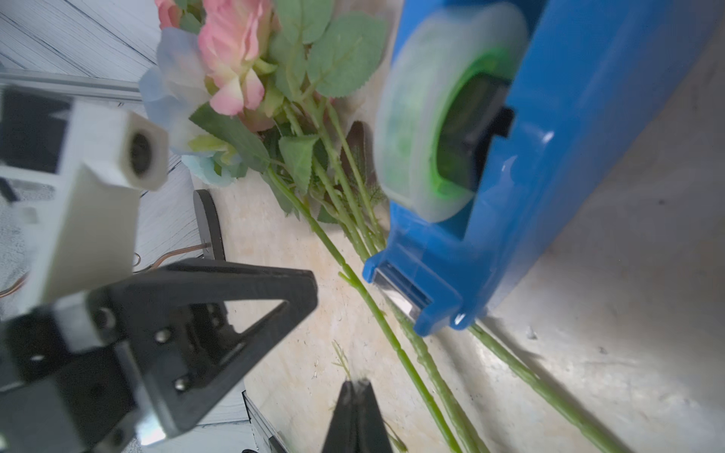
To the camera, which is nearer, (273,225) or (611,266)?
(611,266)

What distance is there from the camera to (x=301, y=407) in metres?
0.350

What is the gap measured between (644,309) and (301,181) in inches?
5.77

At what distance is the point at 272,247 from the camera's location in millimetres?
304

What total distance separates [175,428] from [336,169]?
132 mm

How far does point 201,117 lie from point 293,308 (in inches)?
5.13

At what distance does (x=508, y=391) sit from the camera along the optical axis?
0.382 feet

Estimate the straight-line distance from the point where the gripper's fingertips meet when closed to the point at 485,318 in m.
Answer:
0.064

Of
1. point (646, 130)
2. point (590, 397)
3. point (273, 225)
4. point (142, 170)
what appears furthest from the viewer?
point (273, 225)

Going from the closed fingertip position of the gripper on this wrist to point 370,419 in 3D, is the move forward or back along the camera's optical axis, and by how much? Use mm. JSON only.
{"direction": "back", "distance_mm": 23}

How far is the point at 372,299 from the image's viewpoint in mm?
175

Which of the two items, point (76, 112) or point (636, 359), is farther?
point (76, 112)

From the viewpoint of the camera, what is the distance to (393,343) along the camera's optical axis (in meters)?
0.161

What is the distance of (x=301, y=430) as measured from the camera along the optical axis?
1.216 feet

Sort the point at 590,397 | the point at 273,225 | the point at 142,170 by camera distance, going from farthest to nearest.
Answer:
the point at 273,225, the point at 142,170, the point at 590,397

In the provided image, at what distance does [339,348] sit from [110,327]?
0.171 m

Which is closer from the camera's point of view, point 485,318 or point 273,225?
point 485,318

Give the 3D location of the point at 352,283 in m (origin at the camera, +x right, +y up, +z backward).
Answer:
(-0.004, -0.033, -0.180)

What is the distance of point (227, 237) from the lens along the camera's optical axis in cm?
47.0

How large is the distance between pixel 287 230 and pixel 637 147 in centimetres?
24.5

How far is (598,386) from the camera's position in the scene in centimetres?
9.0

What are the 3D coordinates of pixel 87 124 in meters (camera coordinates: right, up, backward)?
(-0.109, 0.041, -0.102)

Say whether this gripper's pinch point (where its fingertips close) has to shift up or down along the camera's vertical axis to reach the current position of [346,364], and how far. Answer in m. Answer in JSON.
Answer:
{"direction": "down", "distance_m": 0.060}

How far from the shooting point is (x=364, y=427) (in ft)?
0.226

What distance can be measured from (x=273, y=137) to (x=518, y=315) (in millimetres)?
167

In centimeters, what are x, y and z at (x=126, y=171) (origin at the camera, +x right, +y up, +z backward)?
(-9.9, 2.5, -10.8)

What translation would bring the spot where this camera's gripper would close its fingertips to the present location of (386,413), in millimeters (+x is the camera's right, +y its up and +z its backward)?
(21, -79, -102)
